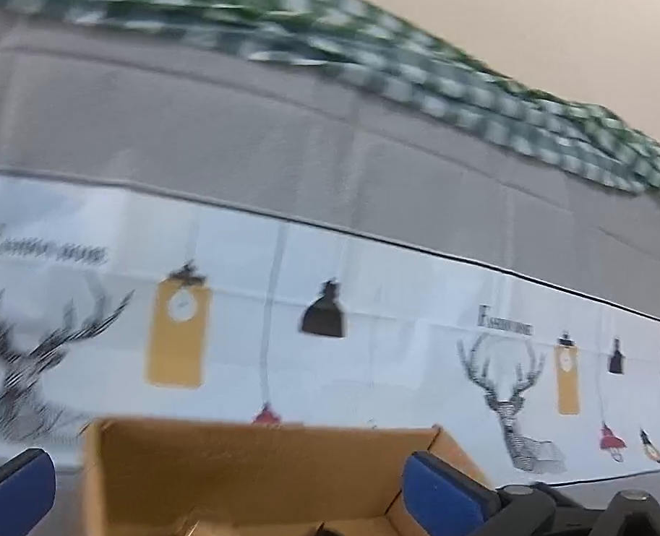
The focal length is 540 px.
More than 18 inches between the camera and the open cardboard box at (x=240, y=472)? (yes/no)
Answer:
no
Estimate depth: point (x=579, y=409).
Answer:
roughly 31.3 inches
Looking at this photo, what's the depth of point (x=422, y=404)?
Answer:
roughly 25.9 inches
How much distance separates the camera from point (x=279, y=122)?
Answer:
roughly 22.7 inches
am i right that point (x=417, y=400) is further from camera than point (x=444, y=50)
(yes/no)
Answer:
no
Point (x=355, y=419) or point (x=645, y=393), farther from camera?
Answer:
point (x=645, y=393)
